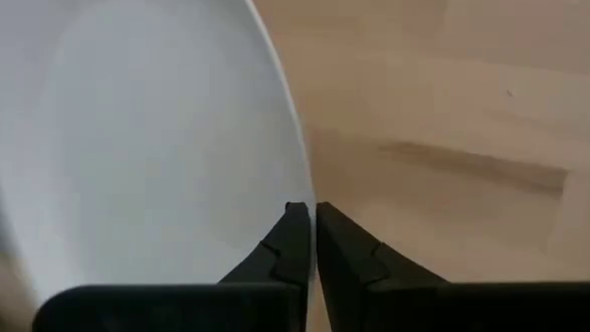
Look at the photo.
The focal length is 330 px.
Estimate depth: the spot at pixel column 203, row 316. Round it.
Maybe 3 centimeters.
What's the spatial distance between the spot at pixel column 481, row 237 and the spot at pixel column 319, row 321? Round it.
11 centimeters
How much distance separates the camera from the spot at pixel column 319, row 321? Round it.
The spot at pixel column 319, row 321 sits about 20 centimeters away.
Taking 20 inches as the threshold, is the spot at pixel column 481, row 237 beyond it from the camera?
Nope.
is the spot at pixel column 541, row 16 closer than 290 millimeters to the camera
Yep.
